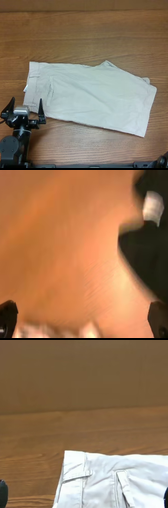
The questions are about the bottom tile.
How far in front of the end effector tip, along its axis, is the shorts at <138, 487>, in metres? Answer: About 0.126 m.
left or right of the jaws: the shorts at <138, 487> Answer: Should be right.
